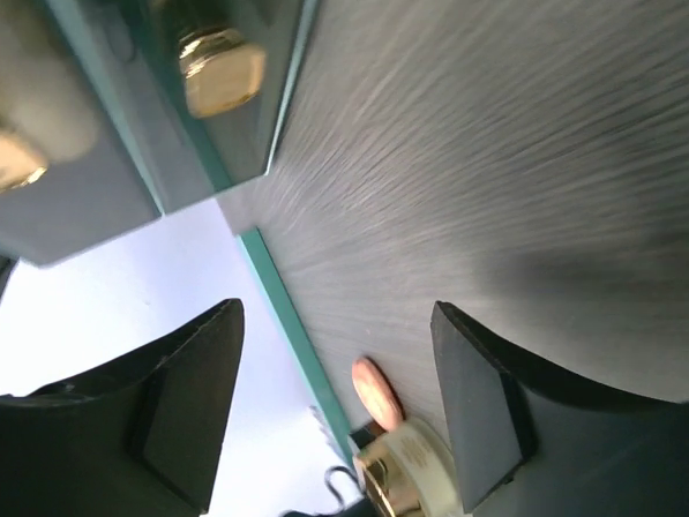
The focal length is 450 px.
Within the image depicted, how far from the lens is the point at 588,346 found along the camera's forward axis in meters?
0.118

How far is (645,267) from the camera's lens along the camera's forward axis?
93mm

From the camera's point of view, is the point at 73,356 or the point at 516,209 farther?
the point at 73,356

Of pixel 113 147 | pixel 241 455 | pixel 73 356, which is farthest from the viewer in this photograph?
pixel 241 455

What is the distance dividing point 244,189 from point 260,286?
11.3 centimetres

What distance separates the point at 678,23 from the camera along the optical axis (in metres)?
0.070

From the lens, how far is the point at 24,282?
67.0cm

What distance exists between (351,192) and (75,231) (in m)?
0.157

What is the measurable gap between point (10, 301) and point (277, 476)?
0.502m

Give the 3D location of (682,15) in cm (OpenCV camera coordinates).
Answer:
(5.2, -3.8, 6.9)

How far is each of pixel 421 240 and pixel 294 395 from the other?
66.7cm

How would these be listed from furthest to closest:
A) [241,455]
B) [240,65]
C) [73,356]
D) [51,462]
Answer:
[241,455] > [73,356] > [240,65] > [51,462]

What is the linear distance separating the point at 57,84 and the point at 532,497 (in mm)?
167

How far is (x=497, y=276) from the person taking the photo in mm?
141

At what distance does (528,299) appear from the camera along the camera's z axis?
133mm

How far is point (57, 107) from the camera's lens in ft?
0.490

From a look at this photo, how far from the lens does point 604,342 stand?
113mm

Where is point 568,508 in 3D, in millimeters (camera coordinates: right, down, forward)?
(32, 36, 65)

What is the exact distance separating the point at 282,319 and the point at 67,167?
1.126 ft

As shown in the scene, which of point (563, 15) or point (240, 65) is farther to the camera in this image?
point (240, 65)

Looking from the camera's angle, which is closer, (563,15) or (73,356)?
(563,15)

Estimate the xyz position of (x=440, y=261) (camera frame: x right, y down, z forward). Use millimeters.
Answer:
(36, 1, 170)

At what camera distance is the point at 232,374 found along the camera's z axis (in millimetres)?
137
